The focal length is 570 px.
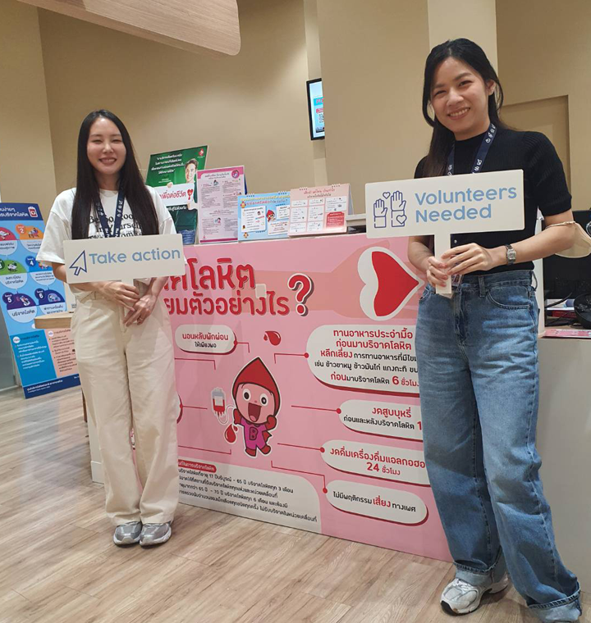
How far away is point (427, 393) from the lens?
1662mm

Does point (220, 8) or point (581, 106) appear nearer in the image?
point (220, 8)

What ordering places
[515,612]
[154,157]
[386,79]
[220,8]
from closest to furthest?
1. [515,612]
2. [220,8]
3. [154,157]
4. [386,79]

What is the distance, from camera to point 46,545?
2330mm

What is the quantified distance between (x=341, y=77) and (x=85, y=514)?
3111 mm

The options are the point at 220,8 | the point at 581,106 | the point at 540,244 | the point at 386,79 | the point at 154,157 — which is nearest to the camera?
the point at 540,244

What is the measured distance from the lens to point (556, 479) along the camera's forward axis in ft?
5.78

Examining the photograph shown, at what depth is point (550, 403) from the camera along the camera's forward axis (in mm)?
1742

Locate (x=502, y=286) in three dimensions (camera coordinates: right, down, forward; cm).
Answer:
(53, -6, 148)

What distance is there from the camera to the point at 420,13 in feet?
11.6

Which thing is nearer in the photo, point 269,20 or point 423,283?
point 423,283

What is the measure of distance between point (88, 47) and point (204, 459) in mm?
6087

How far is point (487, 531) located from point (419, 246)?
2.84 feet

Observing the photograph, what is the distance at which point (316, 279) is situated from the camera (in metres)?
2.16

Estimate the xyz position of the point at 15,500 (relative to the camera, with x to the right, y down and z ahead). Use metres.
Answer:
(-1.38, 0.93, 2.82)

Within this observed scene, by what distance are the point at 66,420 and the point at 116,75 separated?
4.42 m

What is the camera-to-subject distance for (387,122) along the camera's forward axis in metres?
3.78

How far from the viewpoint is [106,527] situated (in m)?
2.45

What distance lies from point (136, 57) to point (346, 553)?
6.23 m

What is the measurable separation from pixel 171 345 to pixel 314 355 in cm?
57

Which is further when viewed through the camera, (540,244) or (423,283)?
(423,283)

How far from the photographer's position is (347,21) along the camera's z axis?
382 centimetres

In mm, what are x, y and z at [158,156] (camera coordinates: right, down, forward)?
(-718, -813, 2998)
